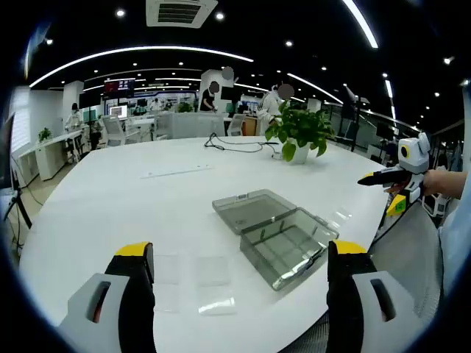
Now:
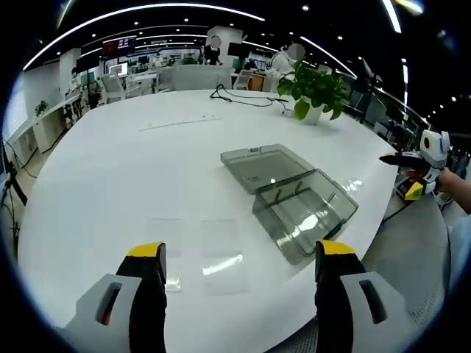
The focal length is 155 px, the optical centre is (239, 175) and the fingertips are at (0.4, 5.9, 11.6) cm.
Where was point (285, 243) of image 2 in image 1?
[269, 274]
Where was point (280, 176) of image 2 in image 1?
[264, 217]
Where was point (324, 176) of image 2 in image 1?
[306, 213]
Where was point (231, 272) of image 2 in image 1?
[221, 299]
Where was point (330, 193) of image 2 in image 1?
[312, 227]
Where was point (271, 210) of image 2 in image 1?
[254, 249]
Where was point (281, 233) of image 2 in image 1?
[265, 266]
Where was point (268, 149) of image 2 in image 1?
[255, 194]
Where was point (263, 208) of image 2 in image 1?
[248, 247]
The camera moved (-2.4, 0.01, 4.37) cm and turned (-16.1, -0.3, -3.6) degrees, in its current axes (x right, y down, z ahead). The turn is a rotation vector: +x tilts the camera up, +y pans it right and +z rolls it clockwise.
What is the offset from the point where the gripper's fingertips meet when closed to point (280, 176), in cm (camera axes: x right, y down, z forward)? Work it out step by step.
Match in image 1: (264, 217)
Lens distortion: small
With the camera's turn undone = (264, 217) rotated by (16.1, 0.3, 3.6) degrees = (263, 174)
Disparity in x = 263 − 280 = -17 px
Pixels from centre = 263 − 239 = 24 px
Depth = (focal length × move right − pixels from centre × move ahead) ÷ disparity = (155 × (-2.4) − 24 × 4.37) ÷ (-17) = (-372 − 104.88) ÷ (-17) = -476.88 ÷ (-17) = 28.1 cm
Right of the camera ≈ 7.7 cm
Down from the camera ≈ 0.1 cm
From the fingertips = (right, down, depth) − fingertips = (7.7, 0.1, 28.1) − (0.4, 5.9, 11.6) = (7.3, -5.8, 16.5) cm
Is that point where the fingertips would close? no
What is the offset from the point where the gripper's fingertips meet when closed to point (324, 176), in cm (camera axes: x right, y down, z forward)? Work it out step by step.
Match in image 1: (306, 213)
Lens distortion: too large to triangulate
Depth by eye ≈ 26.7 cm
Right of the camera ≈ 16.5 cm
Down from the camera ≈ 0.2 cm
From the fingertips = (right, down, depth) − fingertips = (16.5, 0.2, 26.7) − (0.4, 5.9, 11.6) = (16.1, -5.7, 15.1) cm
Is that point where the fingertips would close? no
